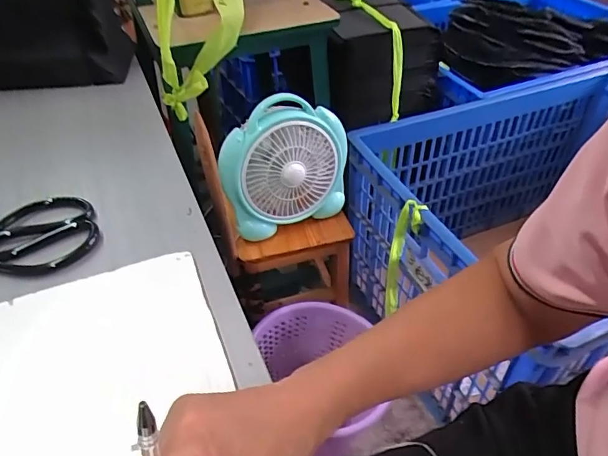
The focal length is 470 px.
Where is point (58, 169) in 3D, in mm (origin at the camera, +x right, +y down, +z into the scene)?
(-273, -65, 527)

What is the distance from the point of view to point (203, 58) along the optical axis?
2.612ft

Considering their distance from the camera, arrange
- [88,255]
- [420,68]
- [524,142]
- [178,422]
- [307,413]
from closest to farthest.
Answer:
[178,422]
[307,413]
[88,255]
[420,68]
[524,142]

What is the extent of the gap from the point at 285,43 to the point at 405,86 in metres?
0.441

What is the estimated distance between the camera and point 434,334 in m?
0.332

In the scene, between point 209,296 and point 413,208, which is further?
point 413,208

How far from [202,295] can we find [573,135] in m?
1.342

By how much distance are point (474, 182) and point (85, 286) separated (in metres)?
1.118

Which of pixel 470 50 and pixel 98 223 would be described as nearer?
pixel 98 223

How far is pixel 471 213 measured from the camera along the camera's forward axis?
139.0cm

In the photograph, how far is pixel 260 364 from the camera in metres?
0.359

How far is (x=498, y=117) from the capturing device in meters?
1.181

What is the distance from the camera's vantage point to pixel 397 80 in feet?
3.842

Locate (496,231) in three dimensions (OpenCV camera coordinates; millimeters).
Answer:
(601, 11, 1480)

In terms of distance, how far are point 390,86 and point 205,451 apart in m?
1.099

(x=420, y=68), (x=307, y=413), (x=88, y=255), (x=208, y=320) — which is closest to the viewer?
(x=307, y=413)

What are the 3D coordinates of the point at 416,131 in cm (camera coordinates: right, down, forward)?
(25.8, -22.1, 109.2)

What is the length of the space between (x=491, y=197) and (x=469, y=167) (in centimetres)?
18.9

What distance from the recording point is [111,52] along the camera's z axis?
0.697 metres

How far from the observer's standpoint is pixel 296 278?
1279 mm

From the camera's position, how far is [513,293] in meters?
0.355

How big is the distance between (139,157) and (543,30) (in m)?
1.172

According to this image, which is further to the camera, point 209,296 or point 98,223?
point 98,223
